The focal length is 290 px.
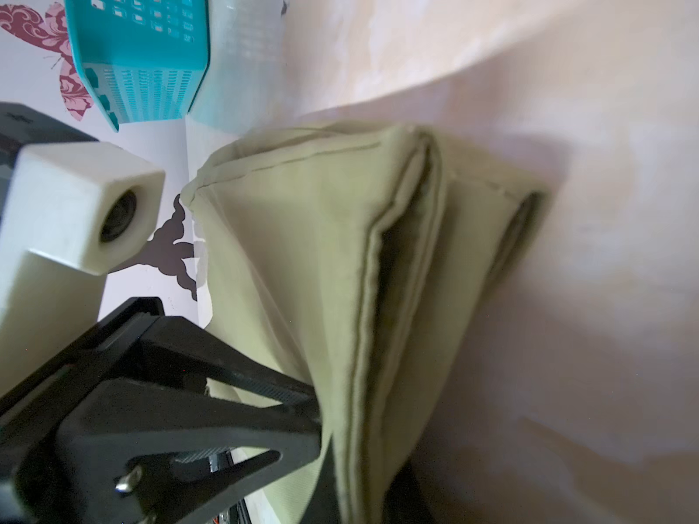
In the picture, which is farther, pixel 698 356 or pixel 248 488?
pixel 248 488

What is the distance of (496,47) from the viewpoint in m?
0.055

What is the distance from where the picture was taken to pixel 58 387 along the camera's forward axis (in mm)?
108

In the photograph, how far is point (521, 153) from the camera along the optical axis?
2.13 inches

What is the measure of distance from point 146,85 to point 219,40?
0.126m

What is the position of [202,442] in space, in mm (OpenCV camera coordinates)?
(-51, 59, 108)

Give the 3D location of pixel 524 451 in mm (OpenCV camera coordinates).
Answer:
(37, 38, 62)

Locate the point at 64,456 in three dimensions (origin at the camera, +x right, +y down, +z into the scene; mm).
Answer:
(-84, 54, 94)

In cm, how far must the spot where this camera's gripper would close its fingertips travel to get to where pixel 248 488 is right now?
6.6

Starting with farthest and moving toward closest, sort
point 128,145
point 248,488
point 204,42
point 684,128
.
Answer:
1. point 128,145
2. point 204,42
3. point 248,488
4. point 684,128

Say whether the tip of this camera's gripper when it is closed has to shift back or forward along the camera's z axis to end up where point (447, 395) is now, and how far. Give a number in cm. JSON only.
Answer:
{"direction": "back", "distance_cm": 1.7}

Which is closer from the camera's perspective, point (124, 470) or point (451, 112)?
point (451, 112)

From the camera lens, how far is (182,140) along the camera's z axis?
0.637m

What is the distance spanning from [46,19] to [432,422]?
0.815 metres

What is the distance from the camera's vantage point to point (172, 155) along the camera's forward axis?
0.635m

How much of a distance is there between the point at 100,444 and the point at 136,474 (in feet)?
0.066

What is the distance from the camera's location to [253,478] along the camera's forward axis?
123 millimetres

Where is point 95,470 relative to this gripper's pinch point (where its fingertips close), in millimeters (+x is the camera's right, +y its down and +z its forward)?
(-83, 15, 3)

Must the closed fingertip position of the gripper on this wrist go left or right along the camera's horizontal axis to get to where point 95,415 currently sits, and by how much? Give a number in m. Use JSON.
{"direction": "left", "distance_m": 0.084}

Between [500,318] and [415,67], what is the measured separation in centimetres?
6.2

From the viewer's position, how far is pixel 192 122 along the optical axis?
1.608ft

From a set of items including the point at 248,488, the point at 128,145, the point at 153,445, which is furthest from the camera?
the point at 128,145

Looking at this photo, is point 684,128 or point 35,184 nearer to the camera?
point 684,128

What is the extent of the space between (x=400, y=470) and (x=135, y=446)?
0.087m

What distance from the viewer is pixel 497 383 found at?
2.59 inches

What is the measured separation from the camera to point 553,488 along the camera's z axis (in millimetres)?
58

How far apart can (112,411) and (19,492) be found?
2.3 cm
